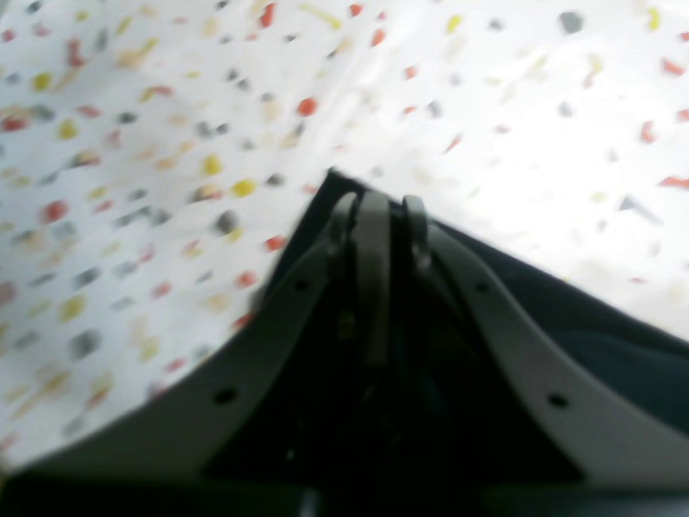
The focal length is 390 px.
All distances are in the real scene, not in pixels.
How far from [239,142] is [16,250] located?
163mm

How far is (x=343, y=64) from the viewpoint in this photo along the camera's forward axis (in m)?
0.231

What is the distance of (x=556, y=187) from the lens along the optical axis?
0.662 ft

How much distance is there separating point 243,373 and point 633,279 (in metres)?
0.211

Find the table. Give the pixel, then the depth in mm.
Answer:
(145, 179), 258 mm

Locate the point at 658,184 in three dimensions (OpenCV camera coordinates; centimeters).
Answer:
(16.6, -3.9, 19.0)

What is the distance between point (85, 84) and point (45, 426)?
0.708ft

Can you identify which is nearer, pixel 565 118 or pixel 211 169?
pixel 565 118

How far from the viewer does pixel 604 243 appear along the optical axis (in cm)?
19.5

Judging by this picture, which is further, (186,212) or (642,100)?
(186,212)

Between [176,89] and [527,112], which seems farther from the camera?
[176,89]

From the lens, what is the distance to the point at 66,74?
0.272 m

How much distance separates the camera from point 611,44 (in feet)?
0.646

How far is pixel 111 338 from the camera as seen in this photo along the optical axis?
0.847ft

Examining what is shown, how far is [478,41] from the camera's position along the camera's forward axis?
0.700ft

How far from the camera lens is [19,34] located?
0.281 metres

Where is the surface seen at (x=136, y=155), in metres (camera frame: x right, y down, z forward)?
(-0.128, -0.064, 0.260)

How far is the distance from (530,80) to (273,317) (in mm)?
204

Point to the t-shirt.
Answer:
[646, 373]
